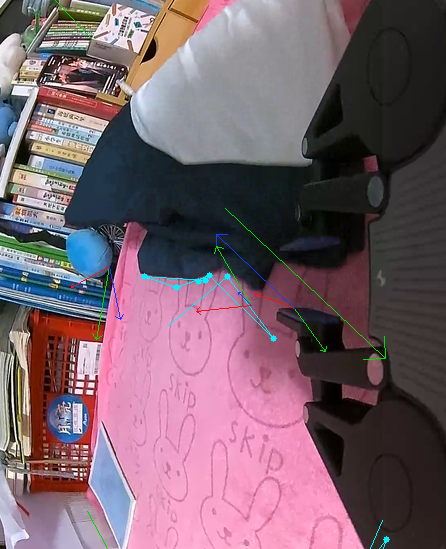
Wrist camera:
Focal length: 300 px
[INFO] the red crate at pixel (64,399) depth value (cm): 42.1
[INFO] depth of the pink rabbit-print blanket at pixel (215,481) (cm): 19.0
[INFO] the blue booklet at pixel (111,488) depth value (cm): 35.7
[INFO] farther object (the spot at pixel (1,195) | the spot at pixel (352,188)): spot at pixel (1,195)
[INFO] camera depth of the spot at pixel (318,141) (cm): 8.4
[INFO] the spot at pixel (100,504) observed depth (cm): 39.2
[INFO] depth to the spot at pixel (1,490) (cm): 31.3
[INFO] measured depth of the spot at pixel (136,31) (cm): 40.4
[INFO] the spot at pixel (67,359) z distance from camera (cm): 41.9
